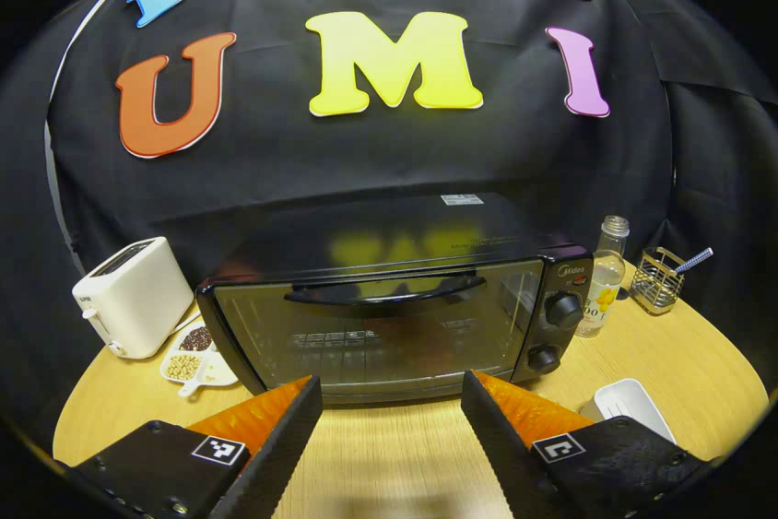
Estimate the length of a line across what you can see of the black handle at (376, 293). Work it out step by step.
Real size ≈ 12.7 cm
Edge pixels: (288, 299), (479, 288)
Size in the image = √((479 − 288)² + (299 − 288)²) = 191 px
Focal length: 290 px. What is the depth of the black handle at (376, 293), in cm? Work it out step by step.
Depth = focal length × real size / size in the image = 290 × 12.7 / 191 = 19.3 cm
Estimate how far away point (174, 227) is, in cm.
44.8
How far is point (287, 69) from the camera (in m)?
0.40
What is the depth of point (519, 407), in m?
0.10
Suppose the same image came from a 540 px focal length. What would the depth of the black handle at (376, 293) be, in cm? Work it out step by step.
Depth = focal length × real size / size in the image = 540 × 12.7 / 191 = 35.9 cm
